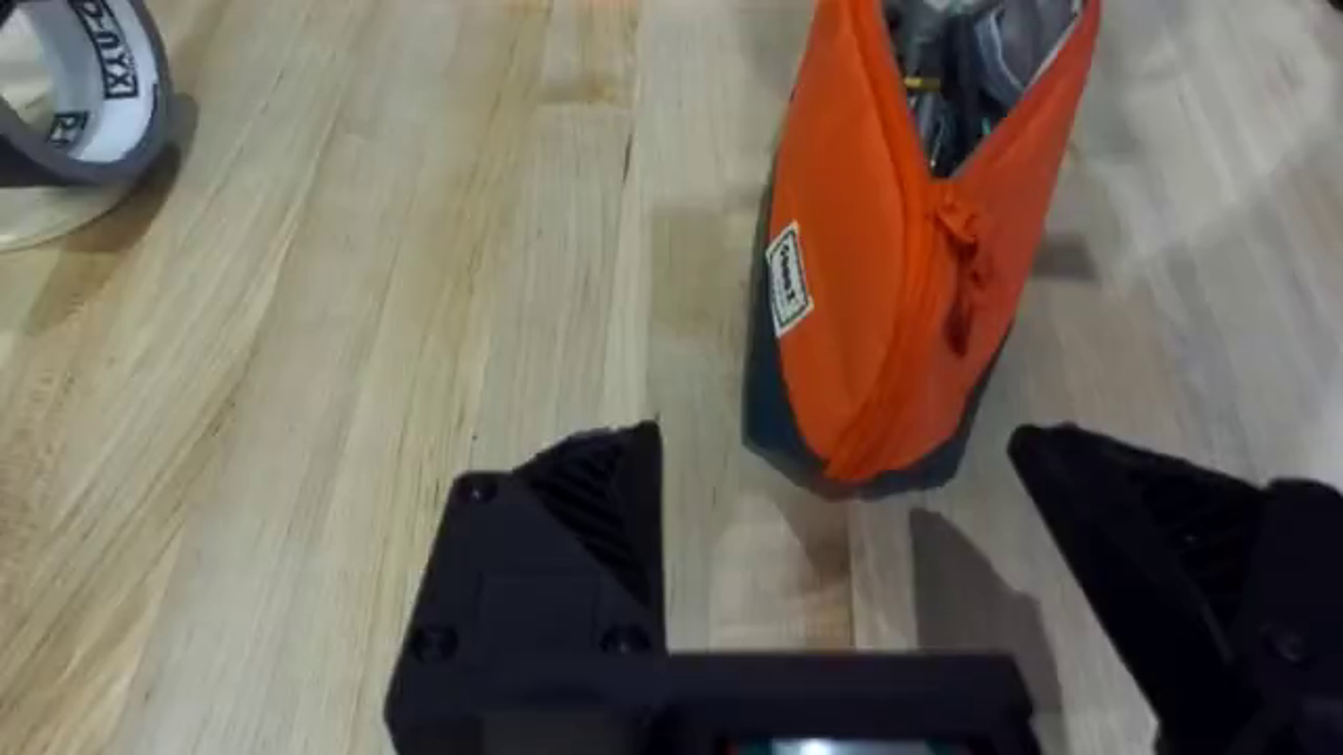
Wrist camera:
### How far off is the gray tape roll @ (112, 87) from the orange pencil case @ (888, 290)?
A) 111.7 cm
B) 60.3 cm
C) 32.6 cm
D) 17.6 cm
C) 32.6 cm

